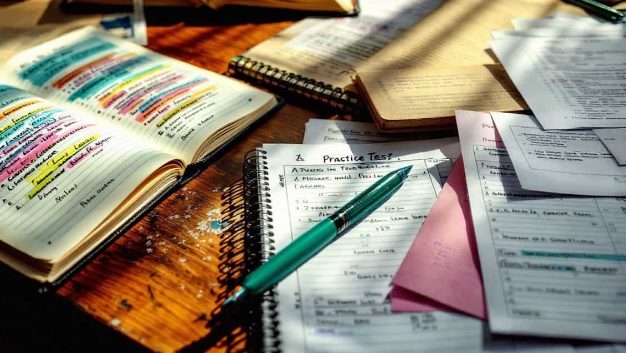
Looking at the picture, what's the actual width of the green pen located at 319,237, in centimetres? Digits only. 1.3
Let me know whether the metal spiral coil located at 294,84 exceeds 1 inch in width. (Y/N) N.
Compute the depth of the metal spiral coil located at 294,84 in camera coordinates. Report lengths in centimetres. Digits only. 54.3
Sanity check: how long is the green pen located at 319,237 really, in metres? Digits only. 0.137
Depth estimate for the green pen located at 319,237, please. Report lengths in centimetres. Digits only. 40.0
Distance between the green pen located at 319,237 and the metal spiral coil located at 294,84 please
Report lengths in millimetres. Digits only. 177
